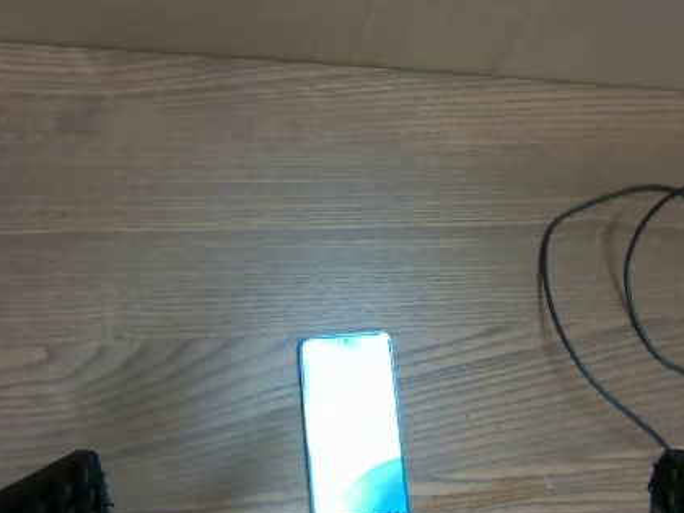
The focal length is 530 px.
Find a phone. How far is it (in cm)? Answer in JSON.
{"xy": [349, 385], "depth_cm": 42.1}
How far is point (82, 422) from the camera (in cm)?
37.9
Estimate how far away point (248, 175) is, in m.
0.451
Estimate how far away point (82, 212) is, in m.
0.413
